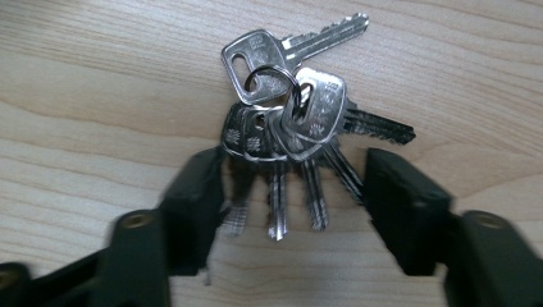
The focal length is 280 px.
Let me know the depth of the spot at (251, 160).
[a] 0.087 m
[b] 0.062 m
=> [a] 0.087 m
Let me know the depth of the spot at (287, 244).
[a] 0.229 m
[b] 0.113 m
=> [b] 0.113 m
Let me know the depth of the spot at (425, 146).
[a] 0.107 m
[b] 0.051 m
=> [a] 0.107 m
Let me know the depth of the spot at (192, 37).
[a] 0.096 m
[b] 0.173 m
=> [a] 0.096 m
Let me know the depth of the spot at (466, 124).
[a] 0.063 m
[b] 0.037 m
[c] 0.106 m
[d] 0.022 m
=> [c] 0.106 m
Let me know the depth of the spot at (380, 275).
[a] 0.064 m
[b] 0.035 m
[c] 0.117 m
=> [c] 0.117 m
